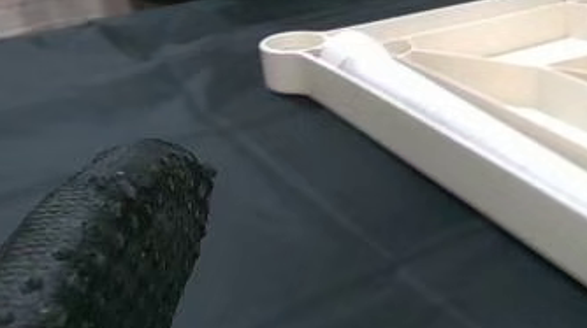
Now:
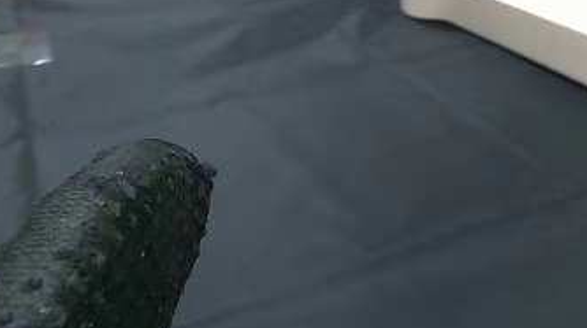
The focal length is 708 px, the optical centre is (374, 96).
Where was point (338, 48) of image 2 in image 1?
[176, 120]
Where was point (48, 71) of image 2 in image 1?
out of view
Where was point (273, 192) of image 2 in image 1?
hidden
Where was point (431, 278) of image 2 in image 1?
out of view
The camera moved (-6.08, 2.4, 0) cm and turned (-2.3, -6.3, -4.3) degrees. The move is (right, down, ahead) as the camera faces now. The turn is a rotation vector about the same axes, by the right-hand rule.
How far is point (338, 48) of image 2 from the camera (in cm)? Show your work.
In image 1: (176, 120)
Lens distortion: small
Without the rotation = (176, 120) rotated by (2.3, 6.3, 4.3) degrees = (258, 80)
Disparity in x = 258 - 338 = -80 px
Pixels from centre = 258 - 374 = -116 px
Depth = (focal length · move right - pixels from centre · move ahead) / disparity = (708 · (-6.08) - (-116) · 0) / (-80) = (-4304.64 - 0) / (-80) = -4304.64 / (-80) = 53.8 cm
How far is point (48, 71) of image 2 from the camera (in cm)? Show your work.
In image 1: out of view, so can't triangulate
Depth by eye ≈ 49.2 cm
